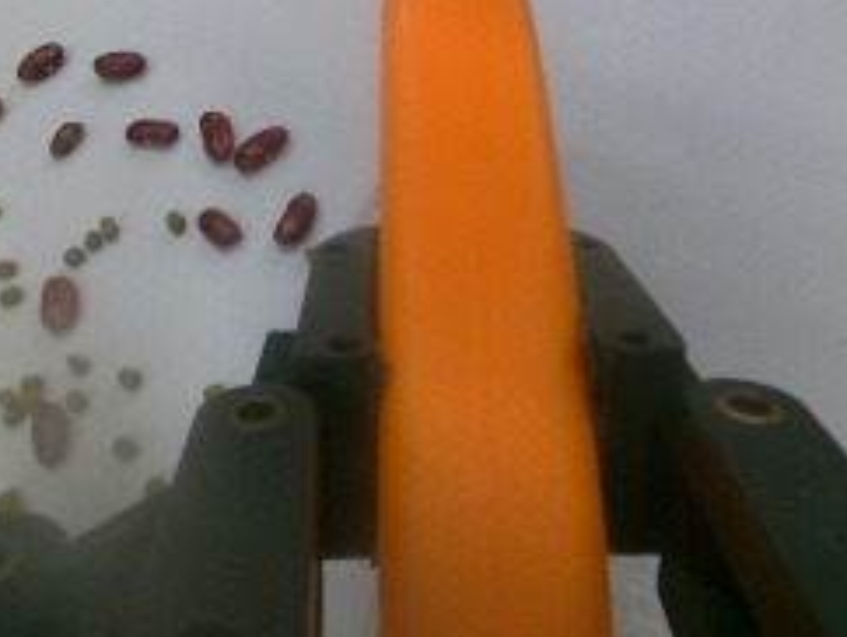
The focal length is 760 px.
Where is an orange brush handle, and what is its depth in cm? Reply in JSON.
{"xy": [495, 586], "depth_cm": 6.7}
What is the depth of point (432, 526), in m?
0.07
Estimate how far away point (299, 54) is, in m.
0.22
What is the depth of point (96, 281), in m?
0.19
